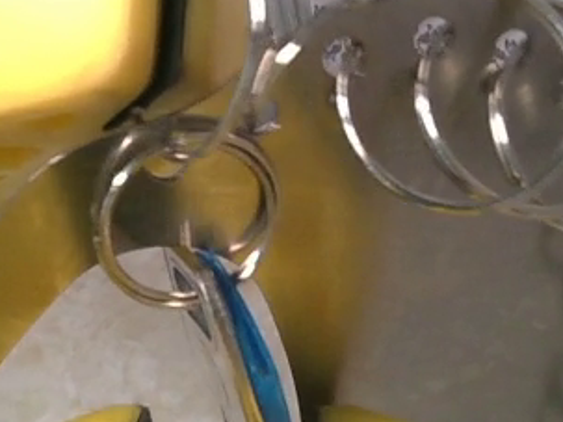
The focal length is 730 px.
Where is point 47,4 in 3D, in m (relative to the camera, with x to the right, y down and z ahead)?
(-0.021, -0.019, 0.064)

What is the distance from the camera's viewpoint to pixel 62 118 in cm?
6.8

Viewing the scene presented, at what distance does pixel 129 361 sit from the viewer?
57.1cm

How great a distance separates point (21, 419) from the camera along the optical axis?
1.777 feet

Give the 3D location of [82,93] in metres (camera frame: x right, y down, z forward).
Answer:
(-0.018, -0.011, 0.066)

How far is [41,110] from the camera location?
0.067 m

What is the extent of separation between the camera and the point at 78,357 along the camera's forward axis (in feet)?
1.925

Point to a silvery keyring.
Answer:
(264,211)

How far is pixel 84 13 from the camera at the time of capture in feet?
0.209

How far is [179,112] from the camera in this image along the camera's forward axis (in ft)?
0.256

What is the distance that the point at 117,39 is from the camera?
2.51 inches
